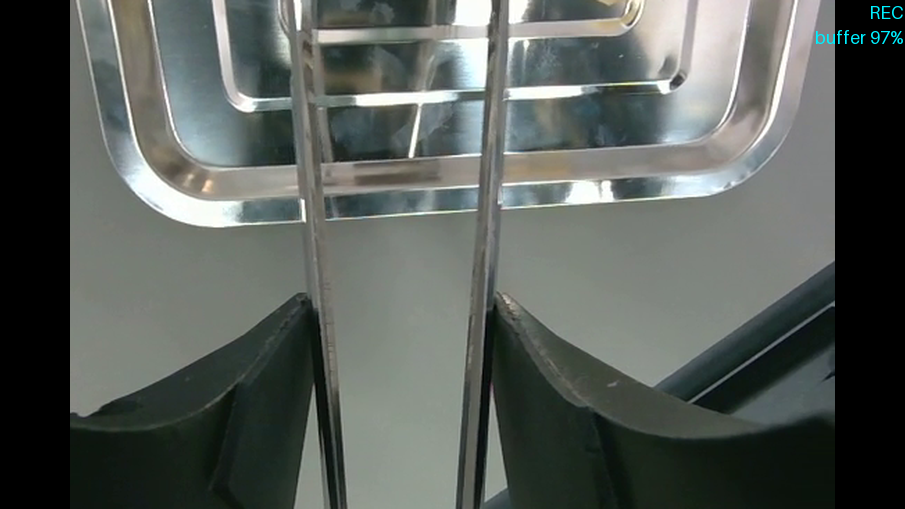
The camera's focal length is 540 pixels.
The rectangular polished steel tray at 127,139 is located one hundred eighteen millimetres from the end effector's fingertips.
